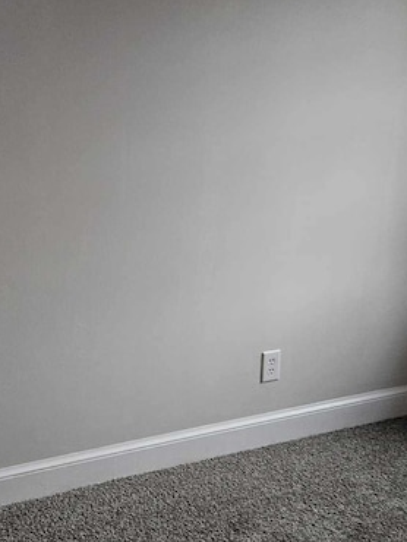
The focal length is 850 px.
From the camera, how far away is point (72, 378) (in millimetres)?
3065

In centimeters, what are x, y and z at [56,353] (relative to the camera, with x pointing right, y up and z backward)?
(-52, -29, -301)

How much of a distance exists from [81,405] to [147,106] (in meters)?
1.10

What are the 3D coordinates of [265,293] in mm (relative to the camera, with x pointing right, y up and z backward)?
(243, -88, -3378)

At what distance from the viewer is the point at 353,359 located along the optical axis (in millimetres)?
3669

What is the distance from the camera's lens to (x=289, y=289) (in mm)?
3428

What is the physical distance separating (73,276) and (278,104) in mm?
1000

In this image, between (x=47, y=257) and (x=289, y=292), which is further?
(x=289, y=292)

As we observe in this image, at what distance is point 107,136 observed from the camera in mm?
2909

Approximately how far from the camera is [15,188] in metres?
2.80

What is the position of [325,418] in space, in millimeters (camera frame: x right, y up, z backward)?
(514, -620, -3647)

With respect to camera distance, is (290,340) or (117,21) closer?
(117,21)

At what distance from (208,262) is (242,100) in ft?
2.01

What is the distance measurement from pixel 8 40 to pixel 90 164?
0.49 metres

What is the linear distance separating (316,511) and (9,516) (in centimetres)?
107

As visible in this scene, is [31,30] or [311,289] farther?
[311,289]

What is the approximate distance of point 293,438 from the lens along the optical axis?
359 centimetres

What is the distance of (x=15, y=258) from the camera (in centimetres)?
286

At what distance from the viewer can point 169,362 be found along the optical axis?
3.24 m

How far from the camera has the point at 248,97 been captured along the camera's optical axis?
313 centimetres

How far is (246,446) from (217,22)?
166 cm
